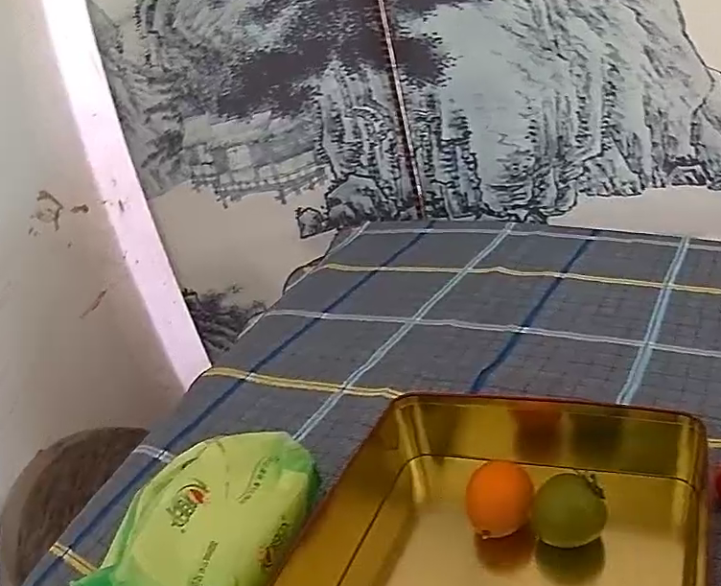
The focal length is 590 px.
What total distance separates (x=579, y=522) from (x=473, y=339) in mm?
237

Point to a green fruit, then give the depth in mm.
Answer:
(568, 510), 251 mm

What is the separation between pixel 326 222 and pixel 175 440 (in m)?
0.519

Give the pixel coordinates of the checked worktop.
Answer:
(659, 316)

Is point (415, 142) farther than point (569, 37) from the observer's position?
Yes

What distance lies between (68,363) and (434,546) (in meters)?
0.864

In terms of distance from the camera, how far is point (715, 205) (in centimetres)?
67.4

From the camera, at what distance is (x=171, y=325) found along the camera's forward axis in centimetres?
113.5

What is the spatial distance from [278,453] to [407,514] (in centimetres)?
8.2

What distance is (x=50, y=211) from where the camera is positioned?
926mm

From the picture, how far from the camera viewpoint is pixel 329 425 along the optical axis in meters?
0.415

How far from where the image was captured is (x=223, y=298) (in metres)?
1.056

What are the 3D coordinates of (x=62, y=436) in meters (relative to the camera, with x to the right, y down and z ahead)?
(-0.530, 0.218, 0.923)

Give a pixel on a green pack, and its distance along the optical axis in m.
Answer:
[208,527], 0.272 m

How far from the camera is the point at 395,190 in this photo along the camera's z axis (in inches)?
33.25

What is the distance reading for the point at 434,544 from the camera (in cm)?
29.0

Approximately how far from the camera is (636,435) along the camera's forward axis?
11.02 inches

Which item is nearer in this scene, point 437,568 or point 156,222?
point 437,568

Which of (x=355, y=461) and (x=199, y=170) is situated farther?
(x=199, y=170)

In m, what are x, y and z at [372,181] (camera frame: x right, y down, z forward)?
(0.014, -0.162, 0.849)
